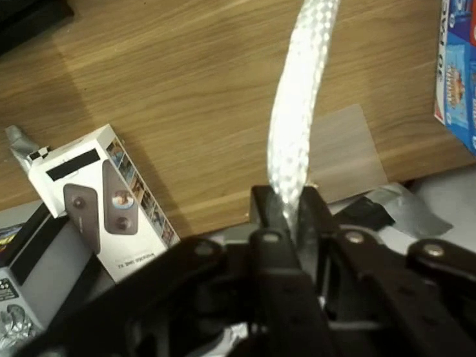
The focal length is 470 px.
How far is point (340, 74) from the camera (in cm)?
62.4
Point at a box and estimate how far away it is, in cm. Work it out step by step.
Location: (84, 175)
Edge pixels: (71, 220), (140, 175)
Size in pixels = √((140 − 71)² + (220 − 175)²) = 82 px
Real size ≈ 12.2 cm
Distance = focal length × real size / size in pixels = 470 × 12.2 / 82 = 69.9 cm
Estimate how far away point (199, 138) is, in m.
0.692
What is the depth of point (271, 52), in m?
0.623
